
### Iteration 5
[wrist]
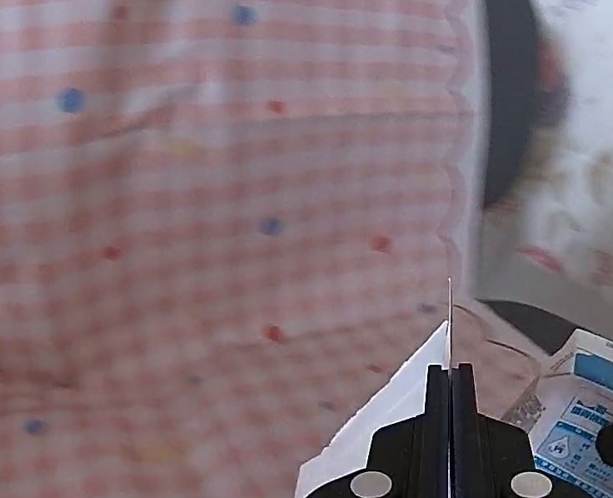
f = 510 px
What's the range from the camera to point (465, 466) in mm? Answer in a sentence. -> Point (465, 466) lies at roughly 81mm from the camera.

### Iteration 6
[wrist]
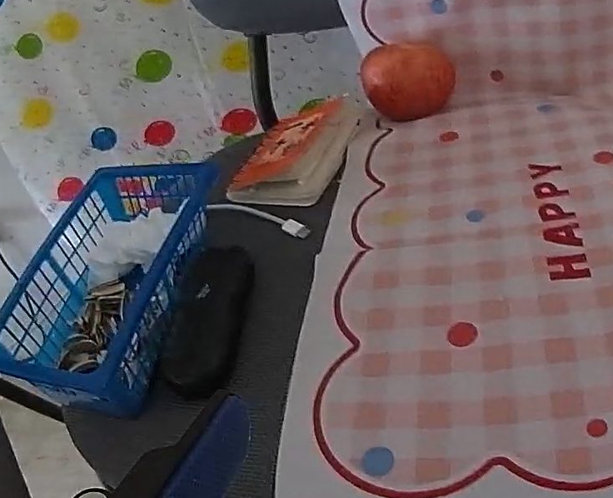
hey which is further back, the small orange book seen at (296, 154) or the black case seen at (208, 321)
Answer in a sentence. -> Of the small orange book seen at (296, 154) and the black case seen at (208, 321), the one with the larger depth is the small orange book.
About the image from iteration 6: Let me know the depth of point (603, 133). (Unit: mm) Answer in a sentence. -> The depth of point (603, 133) is 321mm.
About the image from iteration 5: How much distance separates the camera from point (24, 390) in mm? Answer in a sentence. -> The camera sees point (24, 390) at a depth of 340mm.

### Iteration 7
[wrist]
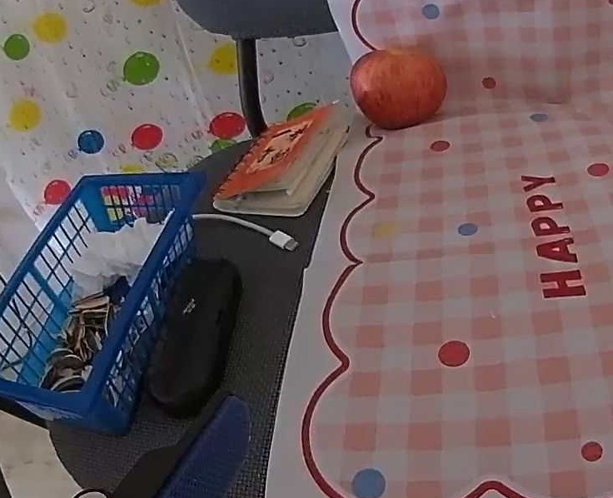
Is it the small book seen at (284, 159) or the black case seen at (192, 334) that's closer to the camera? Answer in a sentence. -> Comparing the small book seen at (284, 159) and the black case seen at (192, 334), the smaller distance from the camera belongs to the black case.
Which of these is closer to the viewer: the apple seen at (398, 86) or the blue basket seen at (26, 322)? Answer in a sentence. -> The nearer to the camera, of the apple seen at (398, 86) and the blue basket seen at (26, 322), is the blue basket.
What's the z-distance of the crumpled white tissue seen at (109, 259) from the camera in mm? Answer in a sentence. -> The crumpled white tissue seen at (109, 259) appears at a camera distance of 314mm.
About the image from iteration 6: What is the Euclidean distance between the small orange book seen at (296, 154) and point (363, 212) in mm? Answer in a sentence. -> The small orange book seen at (296, 154) and point (363, 212) sit about 70mm from each other.
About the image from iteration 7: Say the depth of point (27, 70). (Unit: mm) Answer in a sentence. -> The range from the camera to point (27, 70) is 593mm.
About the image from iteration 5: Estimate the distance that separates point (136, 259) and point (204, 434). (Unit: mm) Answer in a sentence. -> The vector from point (136, 259) to point (204, 434) has a length of 130mm.
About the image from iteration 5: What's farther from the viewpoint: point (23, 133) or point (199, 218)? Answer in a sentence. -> Between point (23, 133) and point (199, 218), the object deeper in the scene is point (199, 218).
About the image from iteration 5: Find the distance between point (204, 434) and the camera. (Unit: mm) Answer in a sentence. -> The depth of point (204, 434) is 316mm.
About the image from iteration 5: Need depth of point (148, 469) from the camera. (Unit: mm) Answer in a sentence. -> Point (148, 469) appears at a camera distance of 285mm.
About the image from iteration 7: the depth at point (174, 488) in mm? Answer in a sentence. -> Point (174, 488) appears at a camera distance of 81mm.
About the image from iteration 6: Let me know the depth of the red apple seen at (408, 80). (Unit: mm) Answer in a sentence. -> The red apple seen at (408, 80) appears at a camera distance of 400mm.
